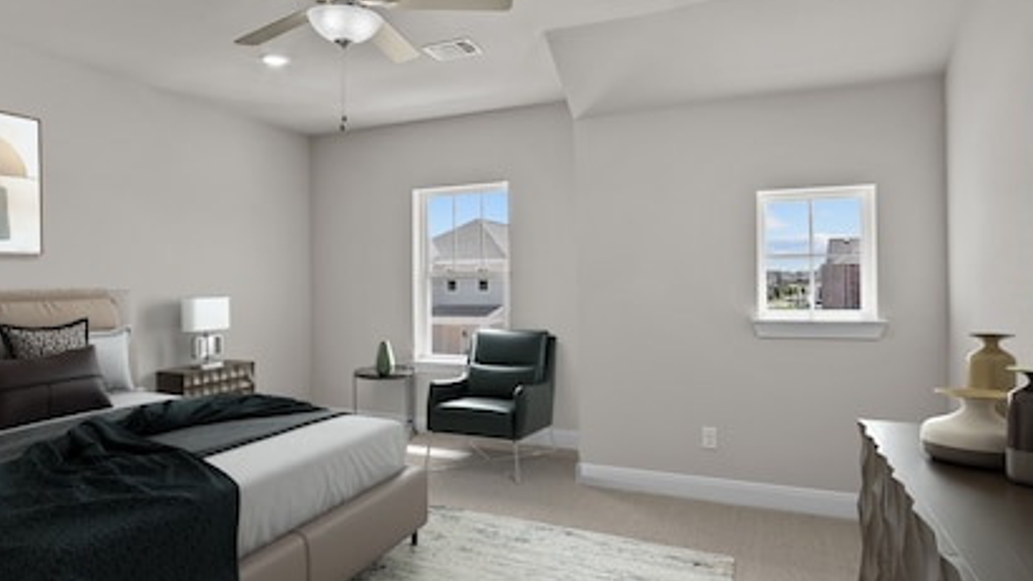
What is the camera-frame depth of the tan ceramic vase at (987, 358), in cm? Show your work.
Opposite edges: (990, 331), (991, 391)
Real size across the line of sight ≈ 17.9 cm
Size in pixels = √((991 - 990)² + (391 - 331)²) = 60 px
Focal length ≈ 650 px
Distance = focal length × real size / size in pixels = 650 × 17.9 / 60 = 193.9 cm
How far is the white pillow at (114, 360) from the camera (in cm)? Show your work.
Opposite edges: (109, 330), (116, 392)
Real size across the line of sight ≈ 36.1 cm
Size in pixels = √((116 - 109)² + (392 - 330)²) = 62 px
Distance = focal length × real size / size in pixels = 650 × 36.1 / 62 = 378.5 cm
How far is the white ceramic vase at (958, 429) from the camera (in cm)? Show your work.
Opposite edges: (919, 430), (1007, 429)
Real size across the line of sight ≈ 24.6 cm
Size in pixels = √((1007 - 919)² + (430 - 429)²) = 88 px
Distance = focal length × real size / size in pixels = 650 × 24.6 / 88 = 181.7 cm
